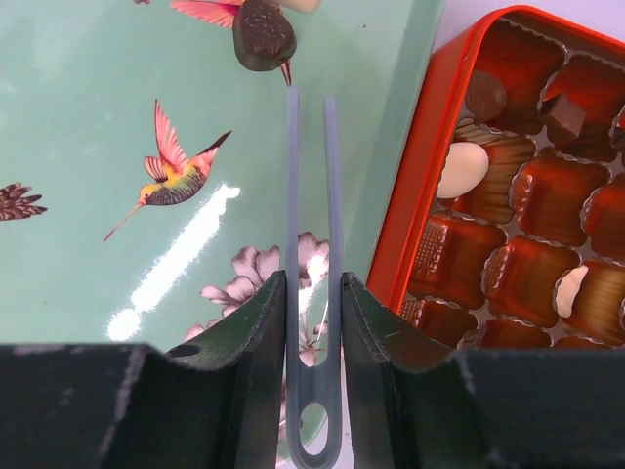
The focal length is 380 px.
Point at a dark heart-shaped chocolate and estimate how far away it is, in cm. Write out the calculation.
Position in the image: (266, 43)
Opposite edges: (233, 35), (294, 35)
Size in the image = 294 - 233 = 61 px
True size ≈ 3.0 cm
Distance from the camera = focal length * true size / size in the image = 380 * 3.0 / 61 = 18.7 cm
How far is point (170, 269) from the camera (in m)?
0.202
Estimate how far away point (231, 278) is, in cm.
20.7
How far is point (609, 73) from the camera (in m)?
0.177
